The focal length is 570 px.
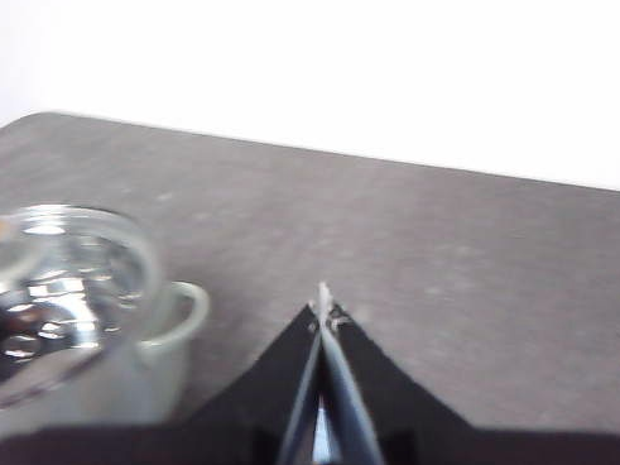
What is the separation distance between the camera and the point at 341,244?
2.279ft

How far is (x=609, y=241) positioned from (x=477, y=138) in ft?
0.743

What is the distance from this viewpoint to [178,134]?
967mm

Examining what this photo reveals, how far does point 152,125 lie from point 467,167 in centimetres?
54.3

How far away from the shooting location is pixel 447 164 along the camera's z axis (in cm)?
83.9

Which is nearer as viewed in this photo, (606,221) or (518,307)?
(518,307)

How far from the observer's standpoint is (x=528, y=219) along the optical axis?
0.709 meters

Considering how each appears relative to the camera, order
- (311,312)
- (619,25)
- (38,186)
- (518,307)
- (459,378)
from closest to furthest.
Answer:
(311,312), (459,378), (518,307), (619,25), (38,186)

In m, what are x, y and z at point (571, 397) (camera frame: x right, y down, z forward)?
(0.228, 0.143, 0.500)

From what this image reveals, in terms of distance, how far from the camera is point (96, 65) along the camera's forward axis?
994 mm

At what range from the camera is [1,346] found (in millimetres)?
539

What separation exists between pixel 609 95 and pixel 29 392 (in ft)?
2.266

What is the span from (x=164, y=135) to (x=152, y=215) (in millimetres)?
243

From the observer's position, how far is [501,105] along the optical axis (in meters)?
0.756

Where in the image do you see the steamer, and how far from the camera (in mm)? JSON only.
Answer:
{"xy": [35, 322], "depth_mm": 551}

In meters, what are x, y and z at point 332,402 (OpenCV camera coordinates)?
(0.004, 0.033, 0.113)

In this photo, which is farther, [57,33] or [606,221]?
[57,33]

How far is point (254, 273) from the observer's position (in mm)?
662
